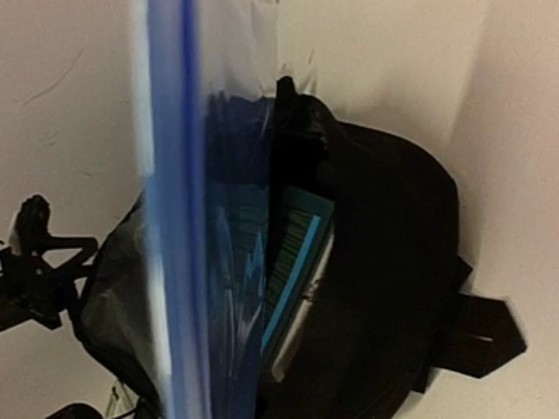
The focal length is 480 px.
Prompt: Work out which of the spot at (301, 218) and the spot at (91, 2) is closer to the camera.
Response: Looks like the spot at (301, 218).

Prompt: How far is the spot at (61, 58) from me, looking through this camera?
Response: Somewhere near 61.3 cm.

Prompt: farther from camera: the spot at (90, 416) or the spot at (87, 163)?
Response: The spot at (87, 163) is further away.

